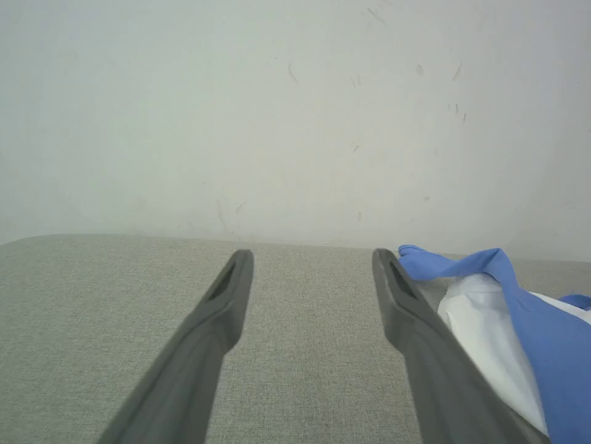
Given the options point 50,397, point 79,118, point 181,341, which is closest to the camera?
point 181,341

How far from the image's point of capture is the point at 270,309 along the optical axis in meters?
0.304

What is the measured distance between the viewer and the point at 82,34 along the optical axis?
1.482ft

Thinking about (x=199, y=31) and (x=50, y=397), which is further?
(x=199, y=31)

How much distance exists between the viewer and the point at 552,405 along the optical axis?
18.3 cm

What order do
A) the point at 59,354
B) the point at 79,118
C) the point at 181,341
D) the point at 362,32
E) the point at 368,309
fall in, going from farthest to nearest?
the point at 79,118 > the point at 362,32 > the point at 368,309 > the point at 59,354 > the point at 181,341

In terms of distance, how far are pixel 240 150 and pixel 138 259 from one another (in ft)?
0.785

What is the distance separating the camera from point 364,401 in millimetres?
218

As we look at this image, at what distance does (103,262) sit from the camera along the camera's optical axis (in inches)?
14.83

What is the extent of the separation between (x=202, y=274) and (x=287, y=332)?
0.437 feet

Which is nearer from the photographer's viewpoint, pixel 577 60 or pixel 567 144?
pixel 577 60

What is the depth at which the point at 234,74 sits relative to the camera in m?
0.474

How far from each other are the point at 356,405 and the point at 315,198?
1.295 ft

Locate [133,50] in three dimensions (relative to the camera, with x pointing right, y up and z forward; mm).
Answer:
(-242, 255, 461)

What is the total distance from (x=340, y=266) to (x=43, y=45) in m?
0.542

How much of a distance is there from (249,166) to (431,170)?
0.329 metres

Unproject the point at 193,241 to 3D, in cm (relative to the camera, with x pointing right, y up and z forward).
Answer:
(-14.8, -2.8, 45.9)

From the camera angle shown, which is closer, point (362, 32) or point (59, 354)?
point (59, 354)

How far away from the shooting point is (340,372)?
0.239m

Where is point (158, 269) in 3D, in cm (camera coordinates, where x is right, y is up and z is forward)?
(-15.7, -5.5, 36.5)

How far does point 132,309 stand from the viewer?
0.983ft

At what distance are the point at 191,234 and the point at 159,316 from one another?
1.089 ft

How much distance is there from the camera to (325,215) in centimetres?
58.6
